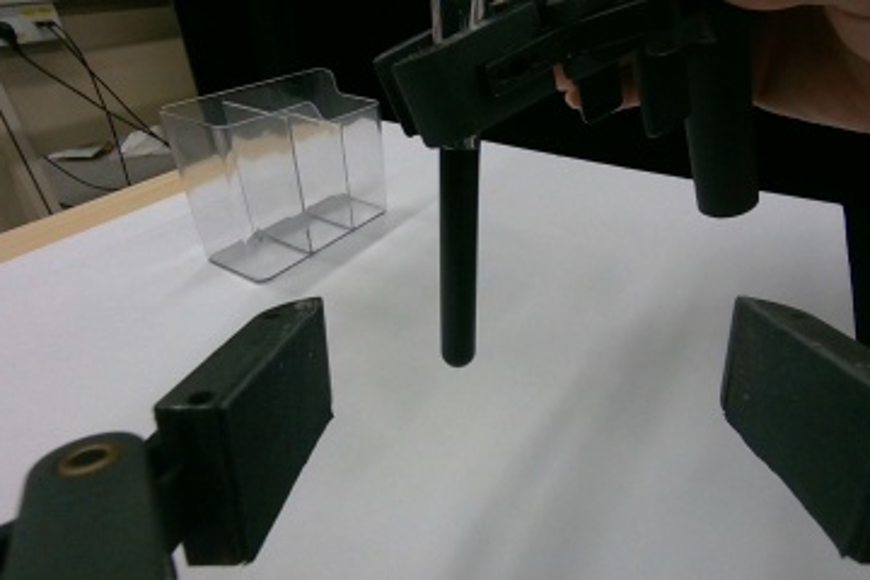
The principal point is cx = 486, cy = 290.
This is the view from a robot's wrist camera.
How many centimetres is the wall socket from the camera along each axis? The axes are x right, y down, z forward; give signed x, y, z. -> -111.3, -63.1, 126.7
